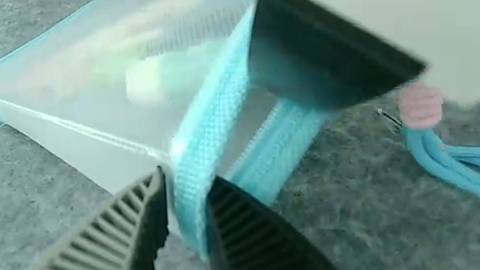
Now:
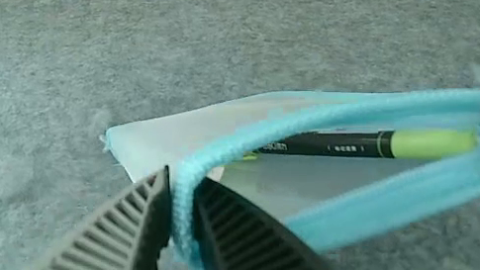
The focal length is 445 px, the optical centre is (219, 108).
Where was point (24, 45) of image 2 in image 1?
out of view
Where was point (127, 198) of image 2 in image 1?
on the gripper
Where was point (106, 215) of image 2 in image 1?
on the gripper
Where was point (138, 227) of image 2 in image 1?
on the gripper
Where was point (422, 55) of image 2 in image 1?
out of view
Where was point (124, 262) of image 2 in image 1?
on the gripper
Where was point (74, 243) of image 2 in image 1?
on the gripper
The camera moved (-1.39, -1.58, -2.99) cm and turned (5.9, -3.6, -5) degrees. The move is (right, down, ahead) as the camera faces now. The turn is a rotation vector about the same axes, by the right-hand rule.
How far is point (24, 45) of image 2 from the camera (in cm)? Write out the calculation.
Match in image 1: out of view, so can't triangulate
Depth ≈ 36.3 cm
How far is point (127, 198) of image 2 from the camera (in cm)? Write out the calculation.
Match in image 1: it moves with the camera, so can't triangulate
Depth ≈ 11.2 cm
